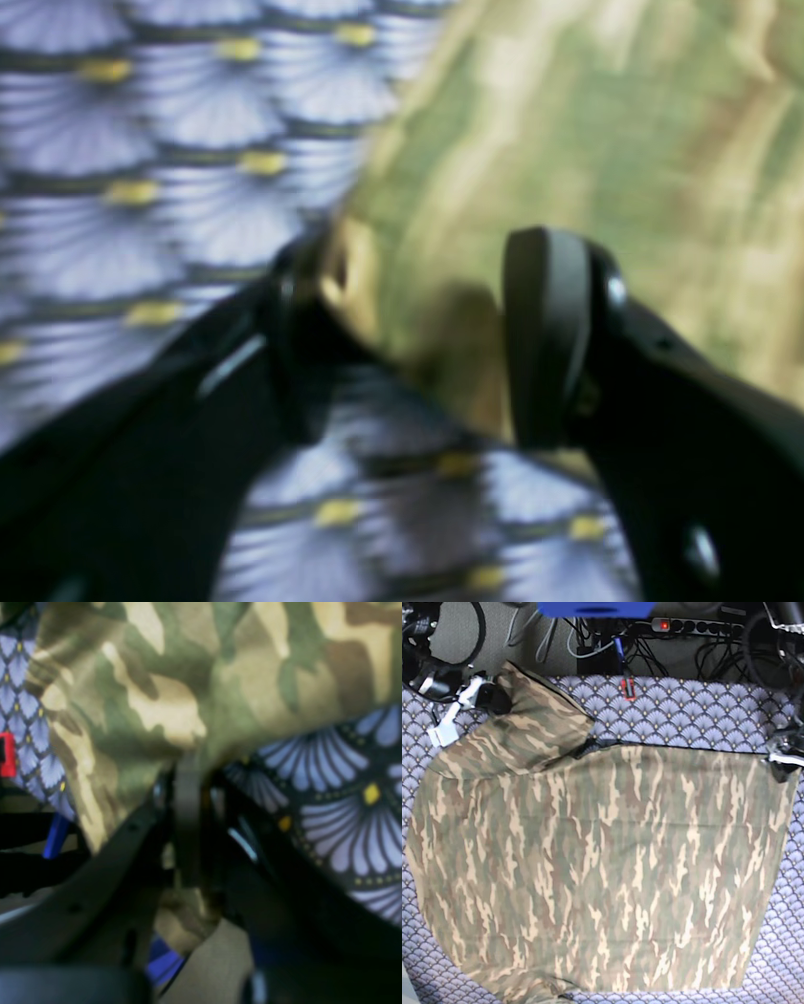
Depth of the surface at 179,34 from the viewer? Around 11.0 cm.
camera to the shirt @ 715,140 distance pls Around 13.5 cm.
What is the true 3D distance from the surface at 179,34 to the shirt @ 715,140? Around 13.4 cm.
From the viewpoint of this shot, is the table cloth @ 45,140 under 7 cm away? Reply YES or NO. NO.
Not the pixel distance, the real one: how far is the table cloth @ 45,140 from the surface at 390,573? Around 11.1 cm.
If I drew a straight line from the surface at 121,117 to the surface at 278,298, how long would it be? Around 5.4 cm.
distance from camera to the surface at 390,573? Around 11.0 cm.
